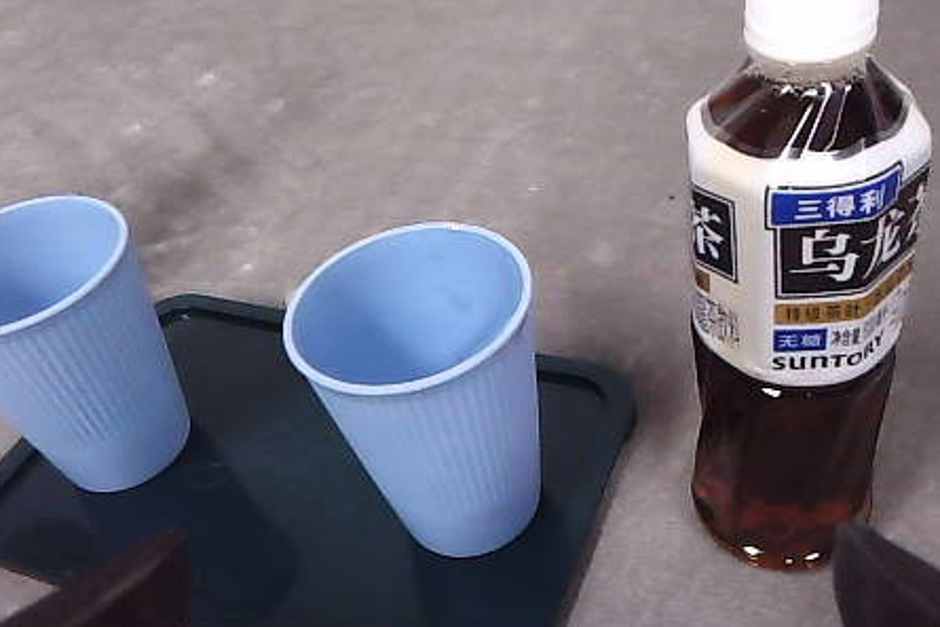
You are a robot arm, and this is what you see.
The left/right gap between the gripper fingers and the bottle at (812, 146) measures 71 millimeters right.
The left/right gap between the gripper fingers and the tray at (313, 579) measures 76 millimeters left.
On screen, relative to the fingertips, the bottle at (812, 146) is higher.
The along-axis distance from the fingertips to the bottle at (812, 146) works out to 124 millimeters.
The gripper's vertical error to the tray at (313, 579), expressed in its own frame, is 149 millimeters down.
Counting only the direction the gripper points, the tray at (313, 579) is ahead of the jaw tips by 200 millimeters.
